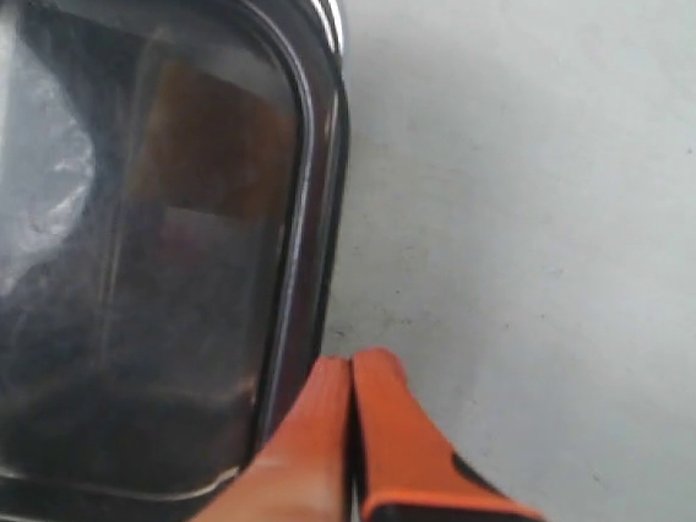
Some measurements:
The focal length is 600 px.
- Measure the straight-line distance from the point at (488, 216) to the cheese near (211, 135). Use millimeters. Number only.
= 91
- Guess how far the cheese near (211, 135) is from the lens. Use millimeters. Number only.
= 189
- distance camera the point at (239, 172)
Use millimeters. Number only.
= 190
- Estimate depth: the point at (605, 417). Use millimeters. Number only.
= 188
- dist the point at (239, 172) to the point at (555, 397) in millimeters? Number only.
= 121
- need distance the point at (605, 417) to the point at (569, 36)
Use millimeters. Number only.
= 118
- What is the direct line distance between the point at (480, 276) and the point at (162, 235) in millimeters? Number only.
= 101
